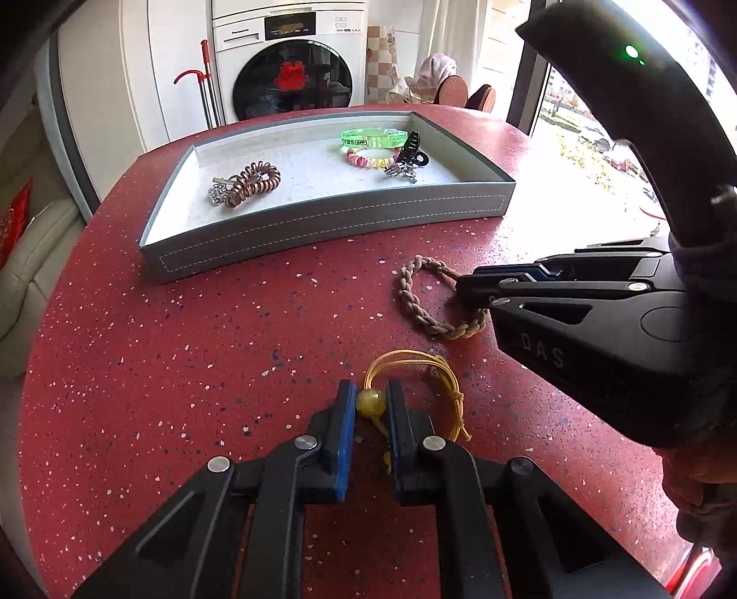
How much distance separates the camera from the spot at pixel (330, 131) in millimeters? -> 301
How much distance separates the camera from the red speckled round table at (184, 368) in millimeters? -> 132
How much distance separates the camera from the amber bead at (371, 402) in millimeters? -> 120
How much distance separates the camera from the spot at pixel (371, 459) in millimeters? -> 114
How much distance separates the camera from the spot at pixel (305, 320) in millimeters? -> 154
